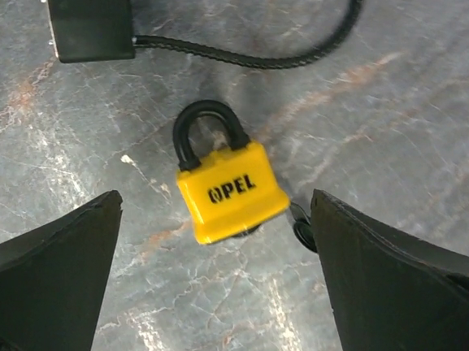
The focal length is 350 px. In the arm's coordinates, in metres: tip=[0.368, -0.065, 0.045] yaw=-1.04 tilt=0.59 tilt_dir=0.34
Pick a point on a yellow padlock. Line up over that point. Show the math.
Yellow padlock: pixel (232, 192)
Going straight down, the gripper lands at: (212, 187)
Offset right in the image: about 0.010 m
Offset up in the image: about -0.003 m
Image right, in the arm's axes = (cos(yaw), sin(yaw)) = (cos(-1.04), sin(-1.04)) = (0.506, -0.862)
Image up, in the arm's axes = (-sin(yaw), cos(yaw)) = (0.862, 0.506)
Move = offset right * image right + offset up * image up = 0.010 * (0.506, -0.862) + (-0.003) * (0.862, 0.506) = (0.002, -0.010) m
Target = tip + move = (0.368, -0.065) + (0.002, -0.010) = (0.370, -0.075) m
Distance to move = sqrt(0.002^2 + (-0.010)^2) = 0.010 m
Lined up before the move (within 0.02 m)? 0.010 < 0.02, so yes
